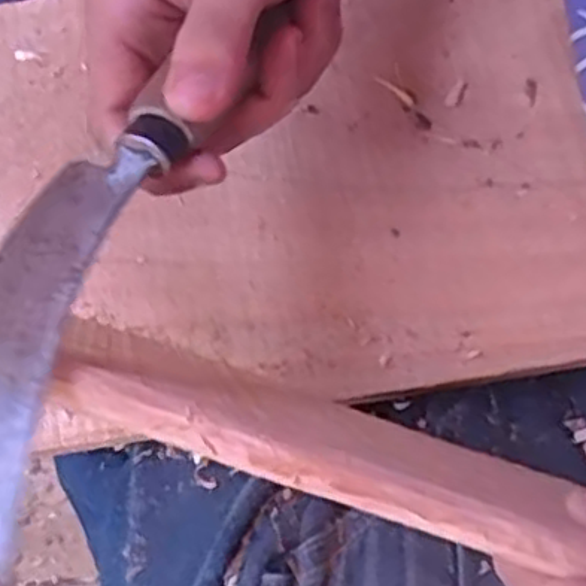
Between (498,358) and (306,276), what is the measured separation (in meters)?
0.078

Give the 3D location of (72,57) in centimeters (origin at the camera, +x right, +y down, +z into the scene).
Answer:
(-9.9, -10.6, 37.7)

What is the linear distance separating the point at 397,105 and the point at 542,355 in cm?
11.3

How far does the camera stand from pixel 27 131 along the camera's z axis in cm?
37.4

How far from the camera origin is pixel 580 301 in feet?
1.166

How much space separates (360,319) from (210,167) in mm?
130

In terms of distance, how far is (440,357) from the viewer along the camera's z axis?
13.89 inches

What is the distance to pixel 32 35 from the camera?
1.242 feet

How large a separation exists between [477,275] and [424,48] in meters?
0.099

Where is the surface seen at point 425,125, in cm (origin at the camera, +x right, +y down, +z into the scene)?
(5.5, -7.0, 36.9)

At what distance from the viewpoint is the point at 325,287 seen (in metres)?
0.358

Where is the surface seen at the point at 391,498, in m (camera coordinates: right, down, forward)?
(0.022, 0.046, 0.215)

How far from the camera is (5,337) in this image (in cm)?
19.5

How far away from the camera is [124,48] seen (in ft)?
0.806

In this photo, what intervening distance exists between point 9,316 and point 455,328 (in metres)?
0.201

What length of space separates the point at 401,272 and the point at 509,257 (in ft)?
0.137

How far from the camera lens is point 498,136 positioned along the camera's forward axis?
0.368 m

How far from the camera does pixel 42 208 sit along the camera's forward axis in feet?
0.712
